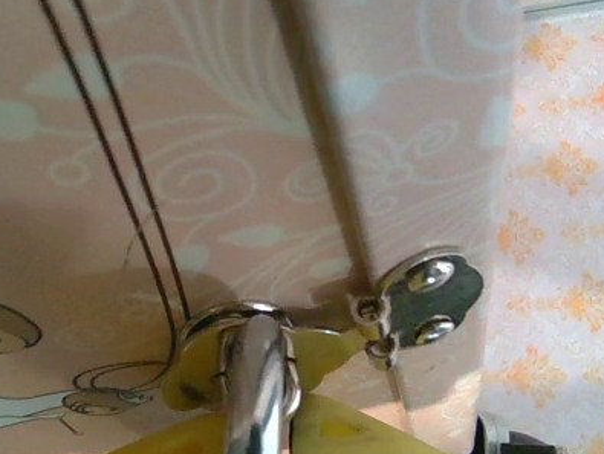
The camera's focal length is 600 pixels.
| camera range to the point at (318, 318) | 3.5 in |
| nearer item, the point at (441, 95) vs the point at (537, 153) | the point at (441, 95) |
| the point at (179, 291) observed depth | 3.1 in |
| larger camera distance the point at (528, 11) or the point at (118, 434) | the point at (528, 11) |
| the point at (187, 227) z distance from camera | 2.7 in |
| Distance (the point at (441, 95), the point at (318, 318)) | 1.5 in |
